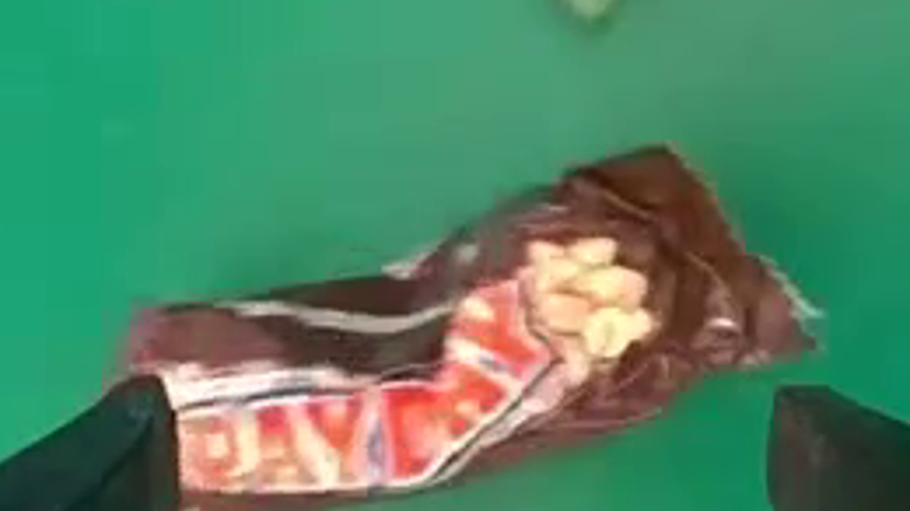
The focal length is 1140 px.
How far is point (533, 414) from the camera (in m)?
0.139
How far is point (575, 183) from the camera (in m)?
0.143
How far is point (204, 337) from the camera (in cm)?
15.3
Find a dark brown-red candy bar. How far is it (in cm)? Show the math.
Location: (456, 351)
Opposite edges: (437, 245), (510, 464)
Apparent span = √((510 − 437)² + (464 − 245)²) = 231 px
Real span ≈ 3.1 cm
Depth = focal length × real span ÷ apparent span = 1140 × 3.1 ÷ 231 = 15.3 cm
